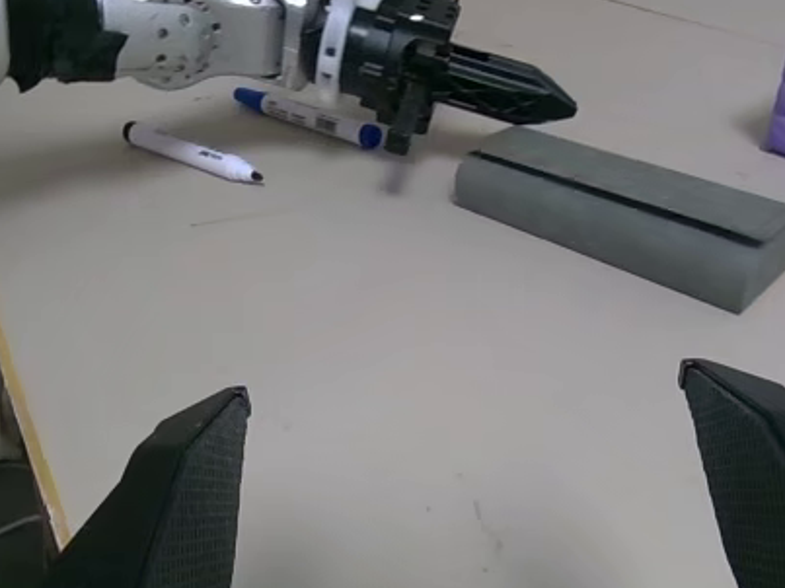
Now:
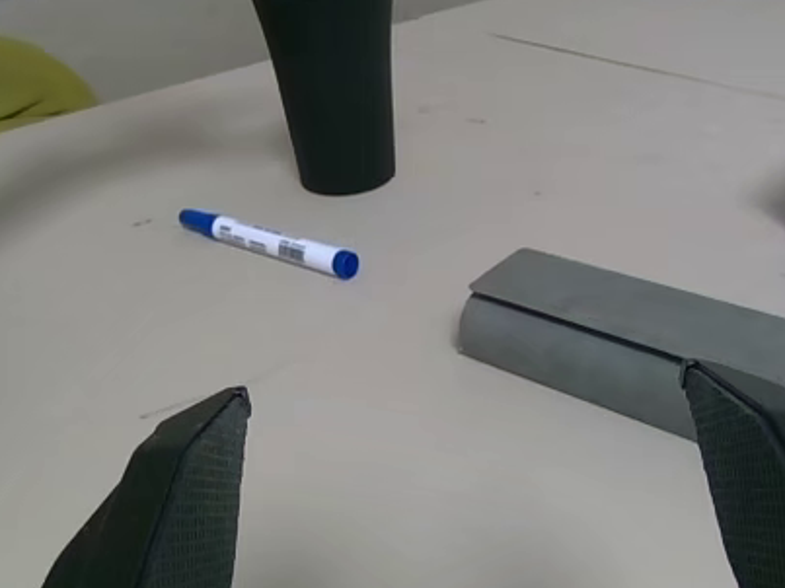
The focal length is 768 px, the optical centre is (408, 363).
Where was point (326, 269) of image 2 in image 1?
[353, 140]
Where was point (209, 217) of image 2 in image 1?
[259, 94]
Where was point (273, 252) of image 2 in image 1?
[311, 124]
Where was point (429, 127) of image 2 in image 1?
hidden
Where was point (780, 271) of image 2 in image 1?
[736, 170]
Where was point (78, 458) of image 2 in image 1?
[140, 245]
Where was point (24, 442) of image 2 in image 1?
[98, 233]
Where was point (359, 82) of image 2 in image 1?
out of view
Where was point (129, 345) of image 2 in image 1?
[185, 178]
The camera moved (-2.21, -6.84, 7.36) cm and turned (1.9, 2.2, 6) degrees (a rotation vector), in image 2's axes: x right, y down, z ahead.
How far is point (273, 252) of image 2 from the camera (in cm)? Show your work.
In image 1: (311, 124)
Lens distortion: small
With the camera's turn undone = (311, 124) rotated by (-1.9, -2.2, -6) degrees = (259, 163)
Parallax in y = 163 - 252 = -89 px
Pixels from centre = 163 - 363 = -200 px
Depth = (focal length * move down - pixels from centre * move ahead) / parallax = (768 * (-6.84) - (-200) * 7.36) / (-89) = (-5253.12 - (-1472)) / (-89) = -3781.12 / (-89) = 42.5 cm
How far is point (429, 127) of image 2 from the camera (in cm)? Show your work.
In image 1: hidden, so can't triangulate
Depth ≈ 56.2 cm
